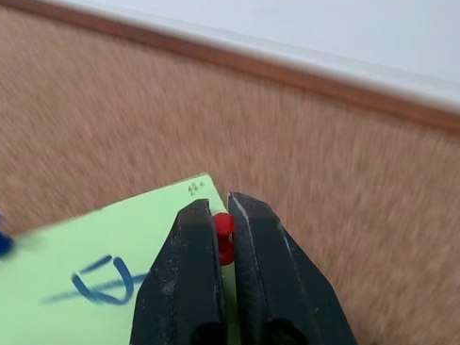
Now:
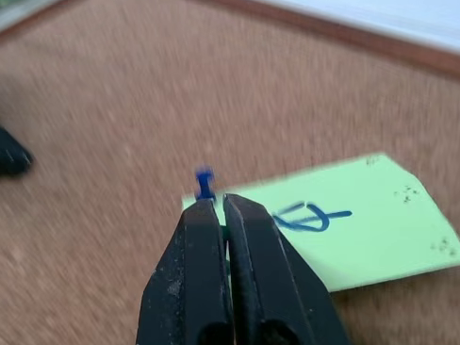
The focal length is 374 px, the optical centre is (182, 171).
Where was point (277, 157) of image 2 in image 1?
[93, 183]
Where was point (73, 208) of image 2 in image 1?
out of view
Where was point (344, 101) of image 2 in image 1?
[168, 114]
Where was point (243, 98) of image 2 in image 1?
[60, 118]
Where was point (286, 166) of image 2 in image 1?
[101, 192]
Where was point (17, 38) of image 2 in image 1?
out of view
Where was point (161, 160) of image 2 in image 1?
out of view
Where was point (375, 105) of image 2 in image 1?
[199, 116]
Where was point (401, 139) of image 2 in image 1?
[223, 150]
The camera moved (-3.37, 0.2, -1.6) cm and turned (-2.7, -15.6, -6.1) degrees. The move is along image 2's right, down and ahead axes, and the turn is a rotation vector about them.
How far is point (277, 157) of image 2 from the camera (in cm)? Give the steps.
Match in image 1: (93, 183)
Lens distortion: small
Without the rotation = (93, 183) rotated by (2.7, 15.6, 6.1) degrees = (196, 161)
Disparity in x = 196 − 277 = -81 px
Pixels from centre = 196 − 182 = 14 px
Depth = (focal length × move right − pixels from centre × move ahead) / disparity = (374 × (-3.37) − 14 × (-1.6)) / (-81) = (-1260.38 − (-22.4)) / (-81) = -1237.98 / (-81) = 15.3 cm
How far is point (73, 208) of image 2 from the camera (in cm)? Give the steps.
Match in image 1: out of view, so can't triangulate
Estimated depth ≈ 15.0 cm
